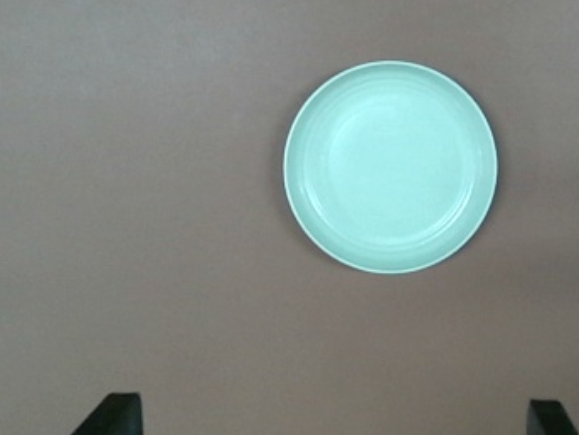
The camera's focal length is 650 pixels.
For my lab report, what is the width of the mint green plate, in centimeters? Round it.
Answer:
20
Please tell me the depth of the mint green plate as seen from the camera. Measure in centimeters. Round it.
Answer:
63
